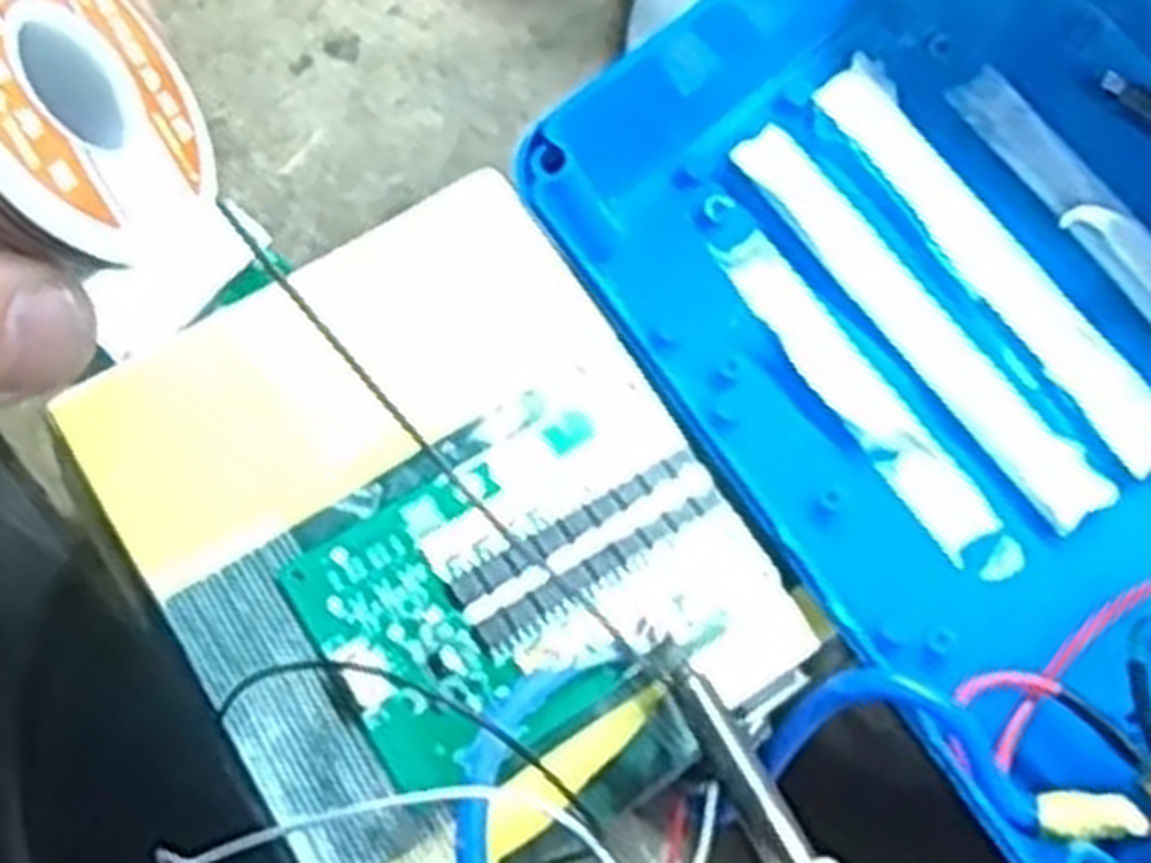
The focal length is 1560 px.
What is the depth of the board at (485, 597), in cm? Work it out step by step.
Edges: (345, 707), (686, 449)
Actual span ≈ 8.7 cm
Span in the image = √((686 − 345)² + (707 − 449)²) = 428 px
Distance = focal length × actual span ÷ span in the image = 1560 × 8.7 ÷ 428 = 31.7 cm
